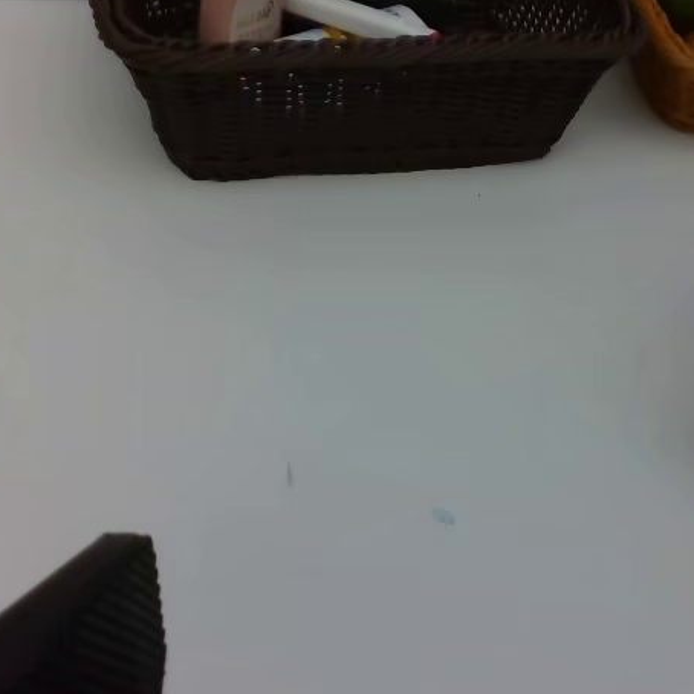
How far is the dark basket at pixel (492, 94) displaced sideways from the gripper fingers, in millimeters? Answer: right by 36
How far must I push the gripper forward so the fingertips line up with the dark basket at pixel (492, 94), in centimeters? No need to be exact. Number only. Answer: 43
